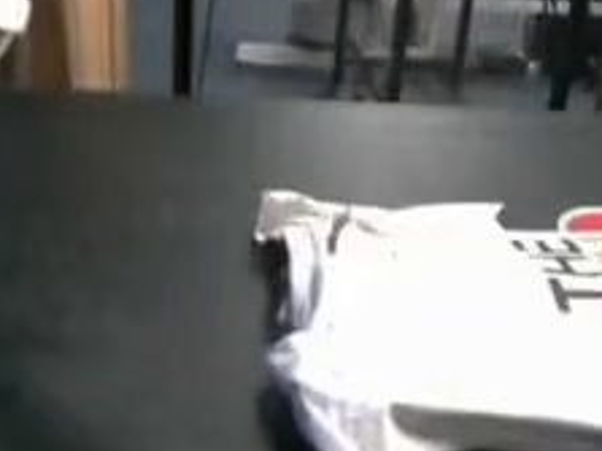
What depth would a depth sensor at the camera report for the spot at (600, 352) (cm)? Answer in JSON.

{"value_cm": 40.3}

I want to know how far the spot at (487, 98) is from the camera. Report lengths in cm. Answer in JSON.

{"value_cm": 365.6}

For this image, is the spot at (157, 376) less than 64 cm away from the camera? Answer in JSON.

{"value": true}

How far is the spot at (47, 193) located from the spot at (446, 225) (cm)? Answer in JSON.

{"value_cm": 24.8}

